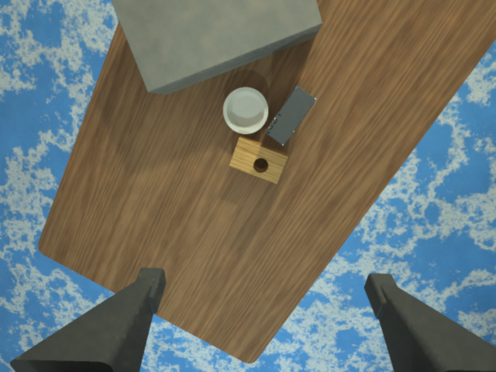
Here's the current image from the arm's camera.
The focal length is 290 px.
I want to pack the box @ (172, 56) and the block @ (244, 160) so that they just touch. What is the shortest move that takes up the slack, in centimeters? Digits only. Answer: 9
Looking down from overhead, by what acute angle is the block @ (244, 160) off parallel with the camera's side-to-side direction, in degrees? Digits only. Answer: 20
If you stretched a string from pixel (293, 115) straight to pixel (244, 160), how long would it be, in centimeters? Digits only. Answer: 10
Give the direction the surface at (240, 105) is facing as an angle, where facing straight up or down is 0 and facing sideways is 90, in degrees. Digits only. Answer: 0
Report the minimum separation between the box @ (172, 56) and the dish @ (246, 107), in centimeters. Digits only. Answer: 3
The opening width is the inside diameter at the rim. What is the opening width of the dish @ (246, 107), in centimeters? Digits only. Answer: 5
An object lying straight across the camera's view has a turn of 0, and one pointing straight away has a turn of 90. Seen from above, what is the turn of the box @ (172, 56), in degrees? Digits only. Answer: 19
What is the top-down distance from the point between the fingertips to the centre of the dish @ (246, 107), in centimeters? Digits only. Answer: 8
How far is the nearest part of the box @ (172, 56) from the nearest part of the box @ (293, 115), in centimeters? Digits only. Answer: 5
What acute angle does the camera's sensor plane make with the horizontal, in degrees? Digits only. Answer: 16
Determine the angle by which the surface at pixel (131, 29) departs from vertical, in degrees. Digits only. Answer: 90
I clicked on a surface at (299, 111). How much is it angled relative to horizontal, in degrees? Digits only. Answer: 0
